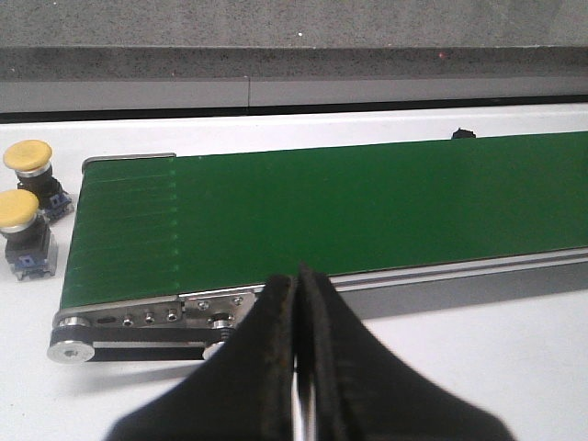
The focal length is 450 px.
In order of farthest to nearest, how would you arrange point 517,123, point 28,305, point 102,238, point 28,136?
point 517,123 > point 28,136 > point 28,305 > point 102,238

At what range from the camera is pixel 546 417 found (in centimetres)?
33.7

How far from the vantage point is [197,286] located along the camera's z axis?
1.036 ft

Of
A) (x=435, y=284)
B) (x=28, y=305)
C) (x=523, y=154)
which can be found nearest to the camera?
(x=28, y=305)

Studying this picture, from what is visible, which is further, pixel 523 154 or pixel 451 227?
pixel 523 154

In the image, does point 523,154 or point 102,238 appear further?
point 523,154

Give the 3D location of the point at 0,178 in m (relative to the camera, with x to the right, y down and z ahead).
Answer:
(-0.302, -0.022, 0.466)

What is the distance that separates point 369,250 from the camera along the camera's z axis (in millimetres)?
352

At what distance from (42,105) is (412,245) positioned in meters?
0.448

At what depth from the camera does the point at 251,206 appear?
1.232ft

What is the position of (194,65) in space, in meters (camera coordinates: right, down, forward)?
(-0.115, -0.154, 0.519)

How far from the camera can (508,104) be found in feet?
2.158

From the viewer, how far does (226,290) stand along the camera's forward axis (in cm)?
31.6

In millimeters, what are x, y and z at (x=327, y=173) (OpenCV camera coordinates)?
(30, -25, 411)

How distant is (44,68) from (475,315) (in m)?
0.502

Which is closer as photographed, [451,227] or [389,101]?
[451,227]

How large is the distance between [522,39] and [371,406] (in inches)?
25.51

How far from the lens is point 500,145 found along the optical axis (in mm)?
459

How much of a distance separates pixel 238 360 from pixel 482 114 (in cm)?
63.3

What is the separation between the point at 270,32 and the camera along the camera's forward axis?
54.3cm

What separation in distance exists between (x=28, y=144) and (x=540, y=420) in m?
0.468

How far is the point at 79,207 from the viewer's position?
1.189 ft

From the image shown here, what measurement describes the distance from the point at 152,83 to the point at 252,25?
138 millimetres
